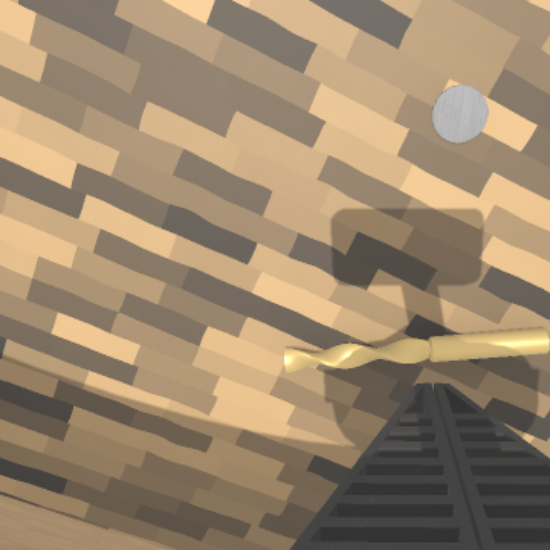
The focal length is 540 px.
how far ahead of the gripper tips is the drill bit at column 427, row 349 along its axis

Around 4.6in

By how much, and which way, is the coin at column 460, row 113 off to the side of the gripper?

Right by 1.0in

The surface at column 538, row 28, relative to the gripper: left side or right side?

Right

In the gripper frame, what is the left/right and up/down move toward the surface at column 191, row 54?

Left by 3.4in, up by 3.2in

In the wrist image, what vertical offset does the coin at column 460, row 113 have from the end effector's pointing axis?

Up by 2.3in

